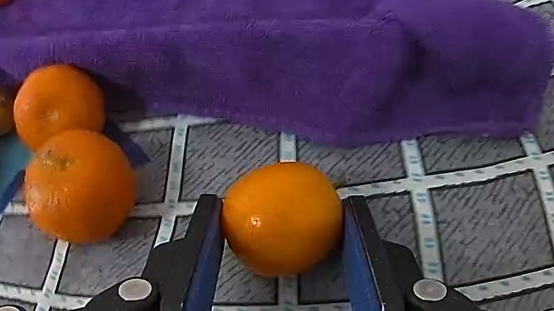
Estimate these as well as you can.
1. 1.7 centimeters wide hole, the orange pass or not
no
